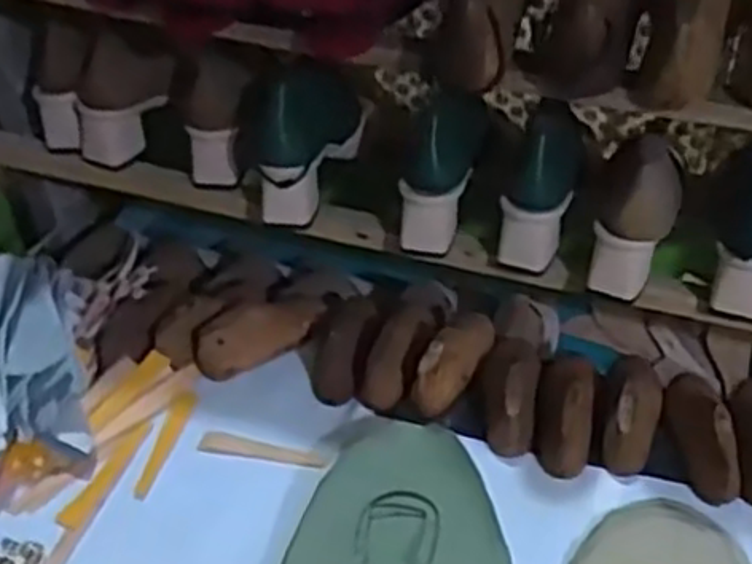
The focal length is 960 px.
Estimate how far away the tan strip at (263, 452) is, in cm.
83.2
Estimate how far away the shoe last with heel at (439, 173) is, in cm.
87.9
